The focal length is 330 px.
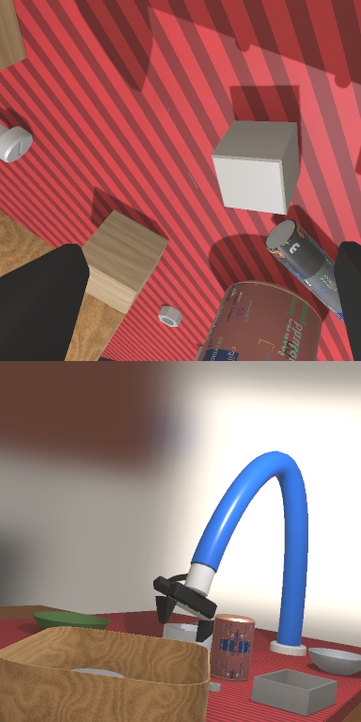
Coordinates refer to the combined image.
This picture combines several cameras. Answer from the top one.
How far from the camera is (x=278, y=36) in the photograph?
116 millimetres

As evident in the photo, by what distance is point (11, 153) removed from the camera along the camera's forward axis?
0.221 m

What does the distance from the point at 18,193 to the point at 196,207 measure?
0.565 ft

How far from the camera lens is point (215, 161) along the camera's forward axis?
0.131 m

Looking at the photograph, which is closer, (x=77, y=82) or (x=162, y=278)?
(x=77, y=82)

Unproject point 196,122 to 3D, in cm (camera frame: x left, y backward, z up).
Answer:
(-0.8, -16.0, 2.8)

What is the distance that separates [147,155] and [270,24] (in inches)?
4.00

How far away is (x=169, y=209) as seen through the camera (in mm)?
217

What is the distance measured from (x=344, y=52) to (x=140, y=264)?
0.175 meters

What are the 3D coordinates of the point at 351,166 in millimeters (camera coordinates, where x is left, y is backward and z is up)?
(-75, -135, 6)

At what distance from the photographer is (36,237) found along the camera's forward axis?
34.4 cm

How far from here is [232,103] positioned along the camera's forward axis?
14.4 centimetres

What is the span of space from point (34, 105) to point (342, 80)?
17.3 centimetres

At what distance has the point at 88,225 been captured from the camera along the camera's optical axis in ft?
0.925

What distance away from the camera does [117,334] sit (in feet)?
1.498

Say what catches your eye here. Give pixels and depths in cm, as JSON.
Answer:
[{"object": "block", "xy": [258, 165], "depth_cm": 12.2}, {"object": "cube", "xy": [121, 260], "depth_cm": 22.4}, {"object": "battery", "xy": [306, 262], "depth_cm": 16.1}, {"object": "nut", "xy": [169, 316], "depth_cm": 31.4}]
